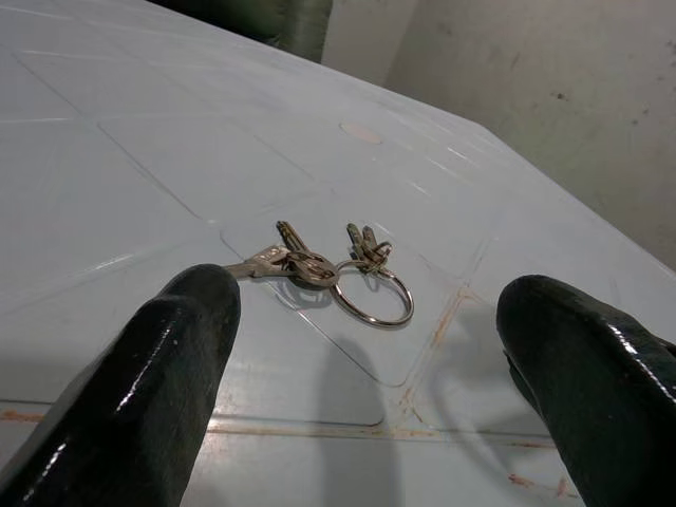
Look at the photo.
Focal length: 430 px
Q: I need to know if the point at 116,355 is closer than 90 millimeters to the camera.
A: Yes
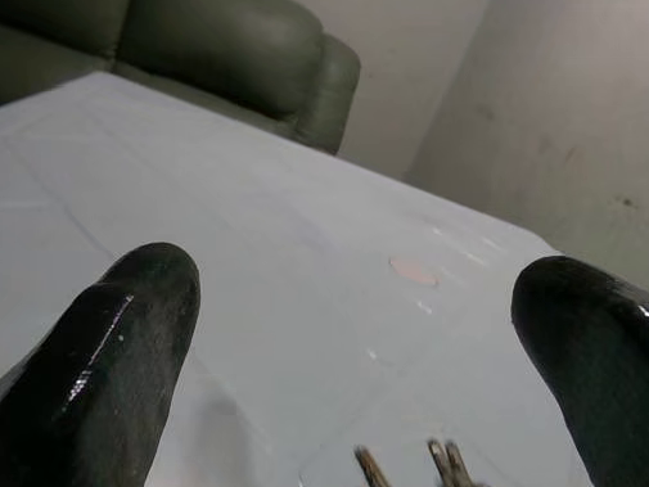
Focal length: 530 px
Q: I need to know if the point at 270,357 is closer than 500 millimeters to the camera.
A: Yes
